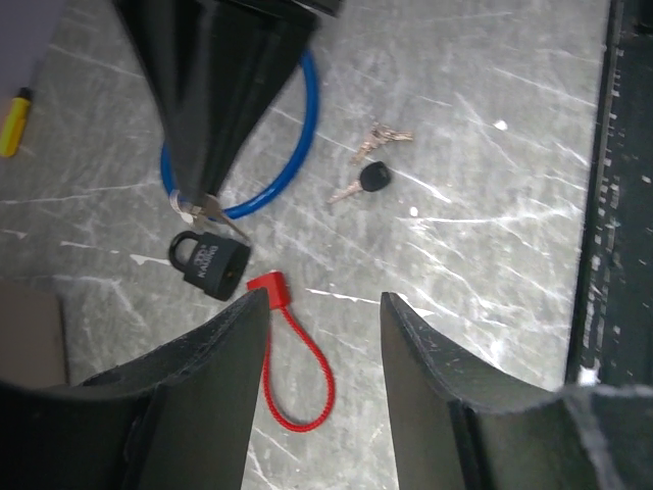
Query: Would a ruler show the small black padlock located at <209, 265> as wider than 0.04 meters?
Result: yes
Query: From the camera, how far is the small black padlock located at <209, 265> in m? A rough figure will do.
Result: The small black padlock located at <209, 265> sits about 0.41 meters away.
